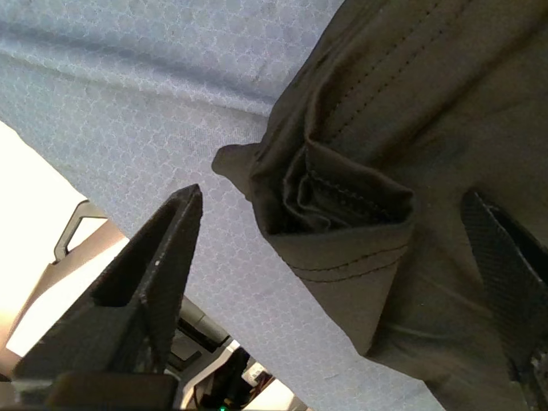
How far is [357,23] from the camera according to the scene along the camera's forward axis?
11.6 centimetres

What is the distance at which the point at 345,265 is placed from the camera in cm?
10.5

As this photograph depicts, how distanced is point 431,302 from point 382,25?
10.5 centimetres

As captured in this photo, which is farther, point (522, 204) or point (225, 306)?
point (225, 306)

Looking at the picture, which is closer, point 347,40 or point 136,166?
point 347,40

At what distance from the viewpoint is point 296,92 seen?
13.3cm

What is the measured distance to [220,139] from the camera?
0.171 meters

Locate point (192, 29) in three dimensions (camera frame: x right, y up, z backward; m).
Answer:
(-0.034, 0.074, -0.156)

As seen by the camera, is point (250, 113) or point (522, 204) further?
point (250, 113)

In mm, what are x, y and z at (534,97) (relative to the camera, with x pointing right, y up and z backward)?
(85, 35, -113)

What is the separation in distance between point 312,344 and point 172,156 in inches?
5.25

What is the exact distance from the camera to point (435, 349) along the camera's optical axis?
14.5cm

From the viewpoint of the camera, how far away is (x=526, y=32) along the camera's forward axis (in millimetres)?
104

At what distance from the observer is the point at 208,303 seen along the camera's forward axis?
0.229 metres

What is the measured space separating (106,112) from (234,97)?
0.069 metres

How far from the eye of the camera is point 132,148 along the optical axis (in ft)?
0.613

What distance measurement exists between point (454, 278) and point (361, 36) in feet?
0.309

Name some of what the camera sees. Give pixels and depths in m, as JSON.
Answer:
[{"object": "garment", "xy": [344, 252], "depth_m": 0.102}]
